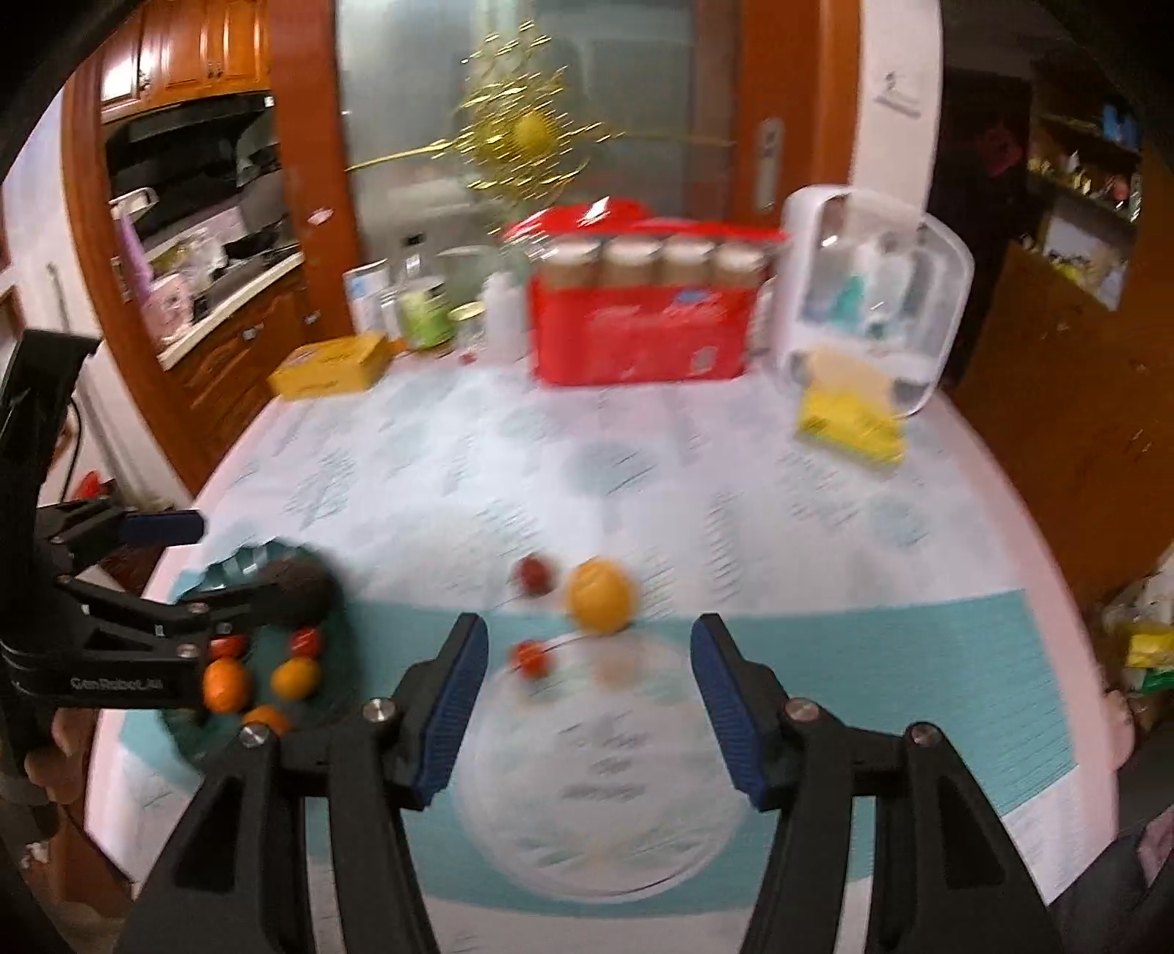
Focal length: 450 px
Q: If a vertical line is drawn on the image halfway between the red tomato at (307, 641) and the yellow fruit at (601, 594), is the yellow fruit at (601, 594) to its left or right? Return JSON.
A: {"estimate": "right"}
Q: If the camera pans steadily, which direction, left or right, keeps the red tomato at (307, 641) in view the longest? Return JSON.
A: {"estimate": "left"}
